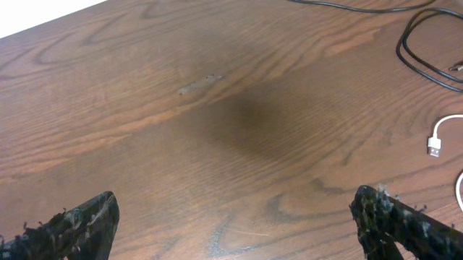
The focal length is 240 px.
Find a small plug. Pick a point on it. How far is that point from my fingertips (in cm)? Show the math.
Where the fingertips would meet: at (228, 214), depth ~ 9.5 cm
Small plug: at (432, 141), depth ~ 33.7 cm
Forward = object depth - fingertip depth = 33.7 - 9.5 = 24.2 cm
Right of the fingertips ~ 29.5 cm
Down from the fingertips ~ -1.7 cm
Total distance = sqrt(forward**2 + right**2 + down**2) = sqrt(24.2**2 + 29.5**2 + (-1.7)**2) = 38.2 cm
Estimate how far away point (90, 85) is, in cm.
44.2
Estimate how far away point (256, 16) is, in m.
0.467
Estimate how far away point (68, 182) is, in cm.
37.4
